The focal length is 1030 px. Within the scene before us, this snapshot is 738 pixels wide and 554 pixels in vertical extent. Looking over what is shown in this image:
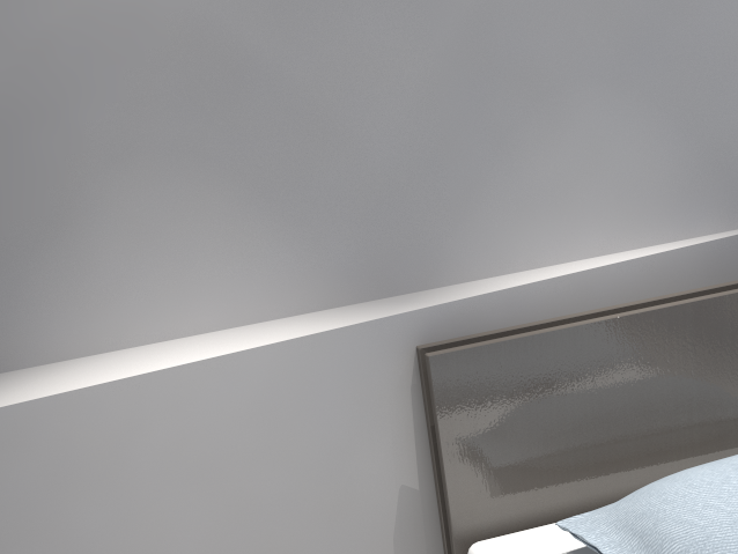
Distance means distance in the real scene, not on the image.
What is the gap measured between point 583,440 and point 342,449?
515mm

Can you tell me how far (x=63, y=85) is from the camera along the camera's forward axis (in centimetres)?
201

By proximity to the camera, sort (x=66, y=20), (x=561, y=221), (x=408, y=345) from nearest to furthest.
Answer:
(x=66, y=20) → (x=408, y=345) → (x=561, y=221)

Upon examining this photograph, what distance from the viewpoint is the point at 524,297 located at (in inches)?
88.5

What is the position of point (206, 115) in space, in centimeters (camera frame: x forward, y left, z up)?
(210, 33, 33)

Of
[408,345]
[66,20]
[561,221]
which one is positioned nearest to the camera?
[66,20]

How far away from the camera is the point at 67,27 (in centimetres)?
199

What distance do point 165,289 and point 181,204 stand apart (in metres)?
0.18

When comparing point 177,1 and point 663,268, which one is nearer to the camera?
point 177,1

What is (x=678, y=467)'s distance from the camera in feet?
7.49

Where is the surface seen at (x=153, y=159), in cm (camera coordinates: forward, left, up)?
(208, 44, 24)

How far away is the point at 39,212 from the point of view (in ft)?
6.71

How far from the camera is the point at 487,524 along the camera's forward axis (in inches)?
85.9

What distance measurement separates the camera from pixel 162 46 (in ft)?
6.71

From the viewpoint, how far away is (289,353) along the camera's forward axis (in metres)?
2.06

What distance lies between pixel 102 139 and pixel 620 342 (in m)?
1.16

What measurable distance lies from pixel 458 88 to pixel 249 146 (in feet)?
1.55

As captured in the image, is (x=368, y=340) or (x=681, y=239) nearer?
(x=368, y=340)

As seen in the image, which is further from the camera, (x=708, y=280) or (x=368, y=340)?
(x=708, y=280)

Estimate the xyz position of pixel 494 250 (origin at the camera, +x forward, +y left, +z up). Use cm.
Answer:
(232, -28, 6)

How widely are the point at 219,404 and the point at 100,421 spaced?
9.2 inches

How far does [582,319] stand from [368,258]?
0.48 m

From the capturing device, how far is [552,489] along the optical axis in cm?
221
